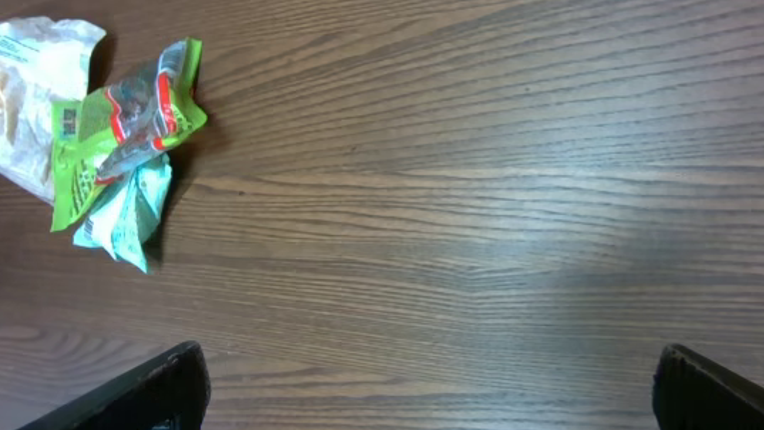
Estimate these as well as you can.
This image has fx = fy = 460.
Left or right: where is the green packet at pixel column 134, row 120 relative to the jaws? left
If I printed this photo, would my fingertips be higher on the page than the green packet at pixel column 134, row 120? no
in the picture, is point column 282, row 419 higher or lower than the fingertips lower
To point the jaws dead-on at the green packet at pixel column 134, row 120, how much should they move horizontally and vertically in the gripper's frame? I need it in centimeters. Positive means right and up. -26.5, -3.5
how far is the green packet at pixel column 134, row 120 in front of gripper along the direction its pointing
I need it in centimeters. 32.7
